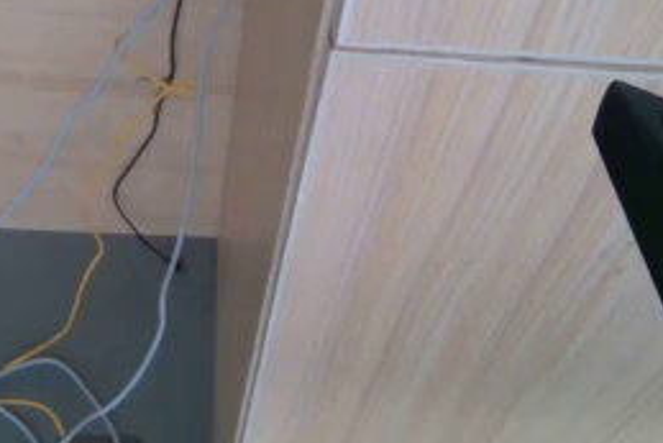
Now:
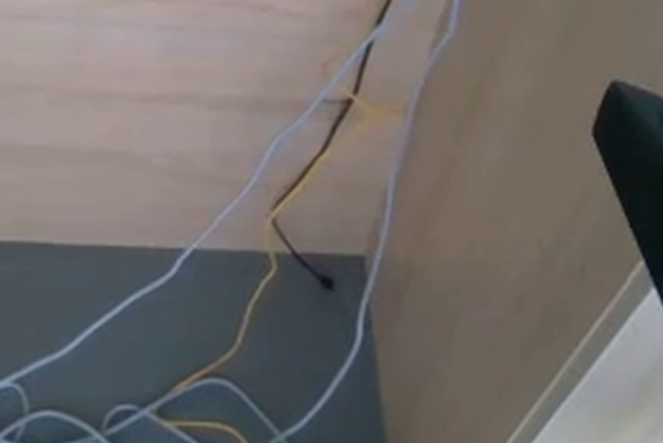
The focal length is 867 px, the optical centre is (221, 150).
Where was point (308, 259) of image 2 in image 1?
[151, 241]
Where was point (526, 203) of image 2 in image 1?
[259, 174]
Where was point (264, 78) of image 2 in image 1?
[81, 56]
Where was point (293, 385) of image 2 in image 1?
[125, 366]
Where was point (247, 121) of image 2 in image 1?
[72, 100]
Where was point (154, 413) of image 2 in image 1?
out of view
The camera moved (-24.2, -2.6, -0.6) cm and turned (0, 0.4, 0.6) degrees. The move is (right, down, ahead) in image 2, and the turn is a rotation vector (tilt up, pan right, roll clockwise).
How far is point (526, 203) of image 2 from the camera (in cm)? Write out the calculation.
Same point in image 1: (259, 174)
Lens distortion: small
Corrected for the turn = (259, 174) rotated by (0, -0.4, -0.6) degrees = (253, 174)
Shift in x = 253 - 526 = -273 px
Pixels from centre = 253 - 221 = 32 px
Depth = (focal length * move right - pixels from centre * move ahead) / shift = (867 * (-24.2) - 32 * (-0.6)) / (-273) = (-20981.4 - (-19.2)) / (-273) = -20962.2 / (-273) = 76.8 cm
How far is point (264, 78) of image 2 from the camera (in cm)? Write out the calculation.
Same point in image 1: (81, 56)
Lens distortion: small
Corrected for the turn = (81, 56) rotated by (0, -0.4, -0.6) degrees = (74, 57)
Shift in x = 74 - 264 = -190 px
Pixels from centre = 74 - 221 = -147 px
Depth = (focal length * move right - pixels from centre * move ahead) / shift = (867 * (-24.2) - (-147) * (-0.6)) / (-190) = (-20981.4 - 88.2) / (-190) = -21069.6 / (-190) = 110.9 cm
